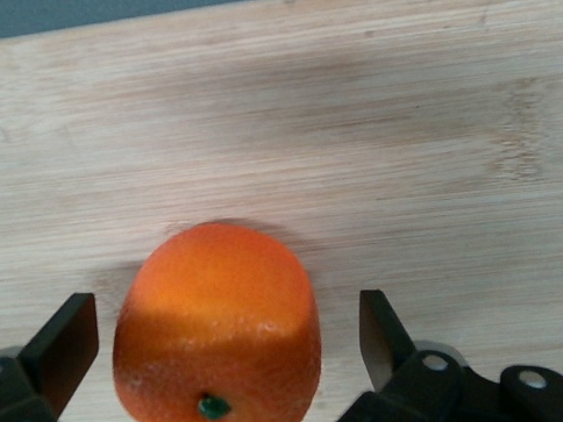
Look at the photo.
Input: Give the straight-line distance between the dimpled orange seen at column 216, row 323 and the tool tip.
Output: 42 mm
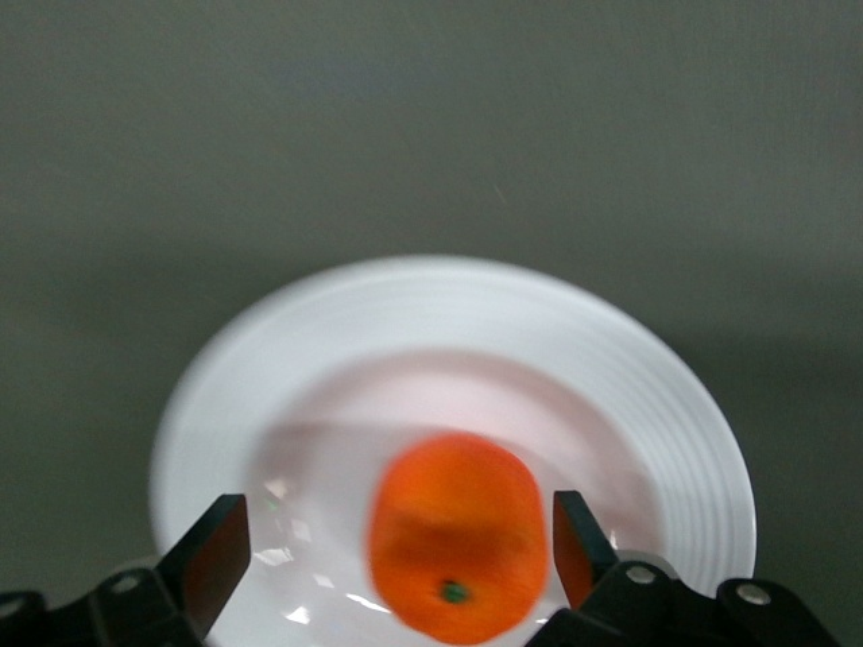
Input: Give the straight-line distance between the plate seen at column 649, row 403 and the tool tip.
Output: 95 mm
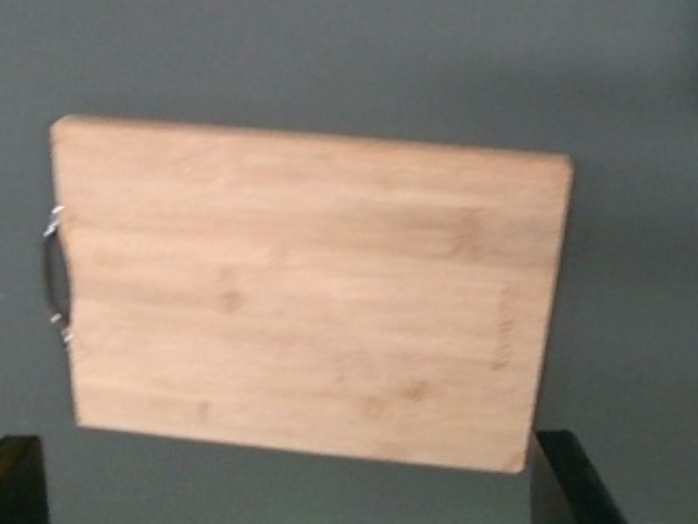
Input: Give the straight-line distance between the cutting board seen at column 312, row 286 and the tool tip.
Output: 394 mm
